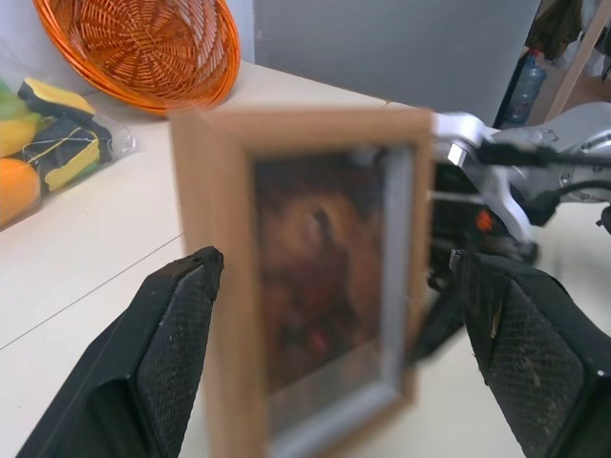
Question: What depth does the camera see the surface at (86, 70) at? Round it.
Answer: Somewhere near 48 centimeters.

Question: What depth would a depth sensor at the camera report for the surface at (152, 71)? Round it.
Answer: Somewhere near 57 centimeters.

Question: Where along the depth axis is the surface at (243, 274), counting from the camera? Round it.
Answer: Its depth is about 11 centimeters.

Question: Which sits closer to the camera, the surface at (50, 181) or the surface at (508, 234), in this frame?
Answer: That would be the surface at (508, 234).

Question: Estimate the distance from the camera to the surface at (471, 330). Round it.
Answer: Estimated at 9 centimeters.

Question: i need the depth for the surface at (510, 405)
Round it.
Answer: That's 7 centimeters.

